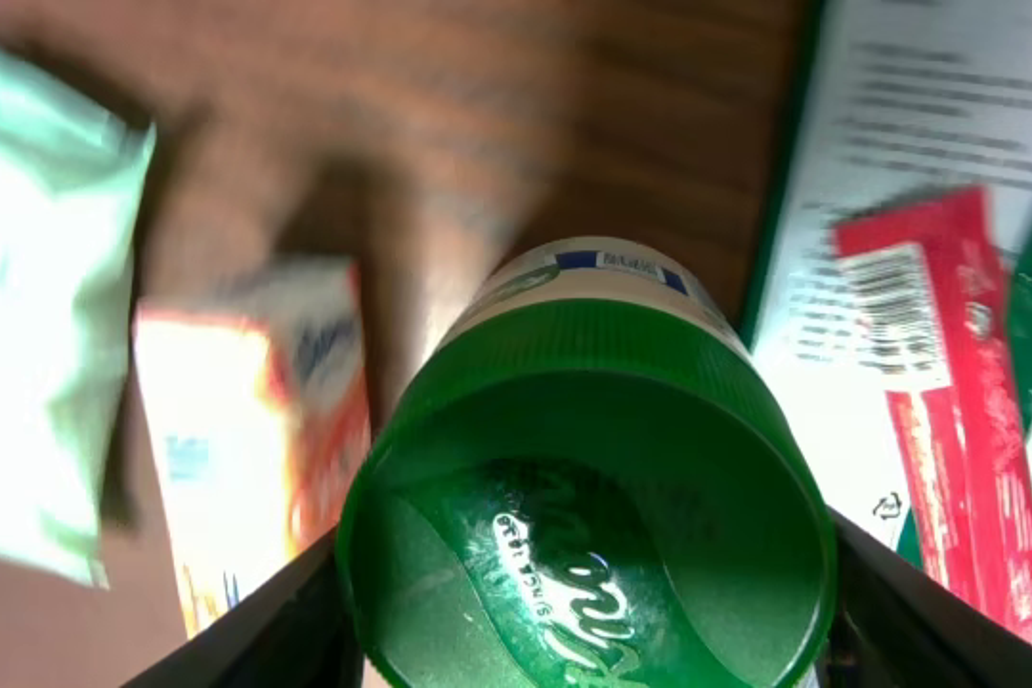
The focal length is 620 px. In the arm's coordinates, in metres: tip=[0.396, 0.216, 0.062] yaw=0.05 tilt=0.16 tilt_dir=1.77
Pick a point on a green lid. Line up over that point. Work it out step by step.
Green lid: at (585, 536)
Going straight down, the gripper lands at: (567, 567)
Error right in the picture ≈ 0.003 m
Error up in the picture ≈ 0.016 m
Picture right, in the arm's axes = (cos(yaw), sin(yaw)) = (cos(0.05), sin(0.05)) = (0.999, 0.050)
Picture up, in the arm's axes = (-sin(yaw), cos(yaw)) = (-0.050, 0.999)
Move = error right × picture right + error up × picture up = 0.003 × (0.999, 0.050) + 0.016 × (-0.050, 0.999) = (0.002, 0.016) m
Target = tip + move = (0.396, 0.216) + (0.002, 0.016) = (0.398, 0.232) m
Distance to move = √(0.002² + 0.016²) = 0.016 m
Lined up to begin with (within 0.02 m)? 0.016 < 0.02, so yes
